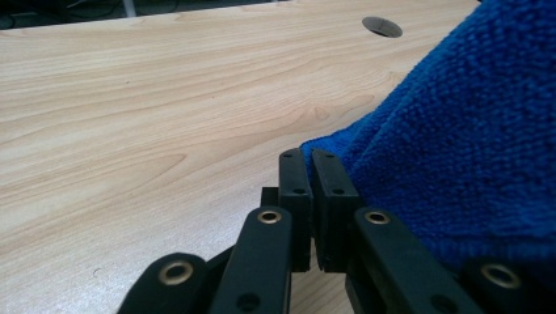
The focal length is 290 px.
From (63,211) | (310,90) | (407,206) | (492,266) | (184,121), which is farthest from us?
(310,90)

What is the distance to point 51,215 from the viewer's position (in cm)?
14.0

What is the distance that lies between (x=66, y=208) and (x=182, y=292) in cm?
12.8

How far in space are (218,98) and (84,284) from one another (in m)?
0.139

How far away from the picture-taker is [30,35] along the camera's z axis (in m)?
0.226

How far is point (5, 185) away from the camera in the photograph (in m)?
0.146

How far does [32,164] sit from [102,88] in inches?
2.78

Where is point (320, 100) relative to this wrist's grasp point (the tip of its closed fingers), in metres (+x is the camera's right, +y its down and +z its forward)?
(0.025, -0.054, 0.117)

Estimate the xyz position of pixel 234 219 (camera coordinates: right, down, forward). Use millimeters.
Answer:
(-24, 33, 153)

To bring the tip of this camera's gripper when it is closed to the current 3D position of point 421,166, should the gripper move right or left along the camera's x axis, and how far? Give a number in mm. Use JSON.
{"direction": "right", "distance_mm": 38}

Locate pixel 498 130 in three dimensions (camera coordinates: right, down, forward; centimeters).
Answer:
(5.8, -0.7, 7.4)

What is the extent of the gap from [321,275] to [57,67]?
0.764ft

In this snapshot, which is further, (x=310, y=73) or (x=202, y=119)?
(x=310, y=73)

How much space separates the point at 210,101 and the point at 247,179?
74mm

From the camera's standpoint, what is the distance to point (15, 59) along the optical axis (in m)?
0.206

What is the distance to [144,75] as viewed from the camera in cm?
21.7

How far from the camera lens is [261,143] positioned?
0.191 meters

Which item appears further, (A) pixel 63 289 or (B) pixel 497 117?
(A) pixel 63 289

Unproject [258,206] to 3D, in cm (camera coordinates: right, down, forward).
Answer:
(-1.1, 2.8, 16.1)

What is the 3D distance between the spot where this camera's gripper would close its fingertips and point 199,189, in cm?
7.4

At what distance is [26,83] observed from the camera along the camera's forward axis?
19.3 cm

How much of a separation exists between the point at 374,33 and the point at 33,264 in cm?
35.2

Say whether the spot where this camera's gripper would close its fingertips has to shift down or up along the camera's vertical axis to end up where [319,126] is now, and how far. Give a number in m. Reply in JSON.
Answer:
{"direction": "up", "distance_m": 0.030}

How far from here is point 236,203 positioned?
16.0cm

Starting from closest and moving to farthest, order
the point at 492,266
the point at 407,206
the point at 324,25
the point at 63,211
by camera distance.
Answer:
the point at 492,266 → the point at 407,206 → the point at 63,211 → the point at 324,25

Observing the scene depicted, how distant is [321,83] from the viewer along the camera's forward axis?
0.806 feet

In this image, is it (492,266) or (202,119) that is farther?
(202,119)
